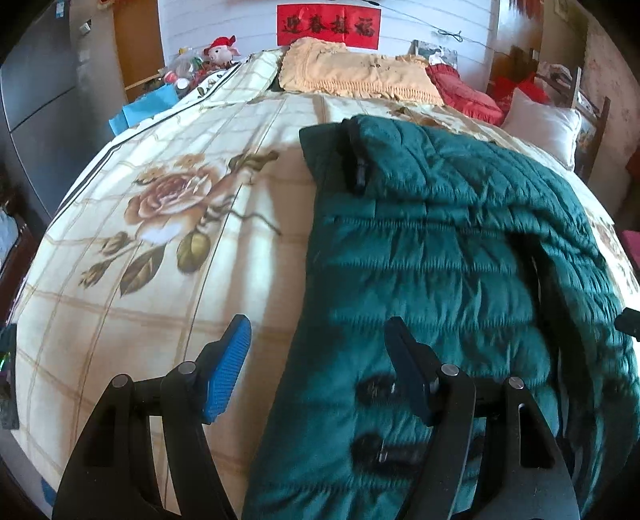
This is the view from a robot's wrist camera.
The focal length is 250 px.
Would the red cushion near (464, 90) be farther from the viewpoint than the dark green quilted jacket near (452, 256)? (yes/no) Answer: yes
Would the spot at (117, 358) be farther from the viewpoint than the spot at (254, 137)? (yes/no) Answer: no
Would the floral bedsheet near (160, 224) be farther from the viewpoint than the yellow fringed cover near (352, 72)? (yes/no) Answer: no
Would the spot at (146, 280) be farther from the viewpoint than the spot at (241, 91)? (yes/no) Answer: no
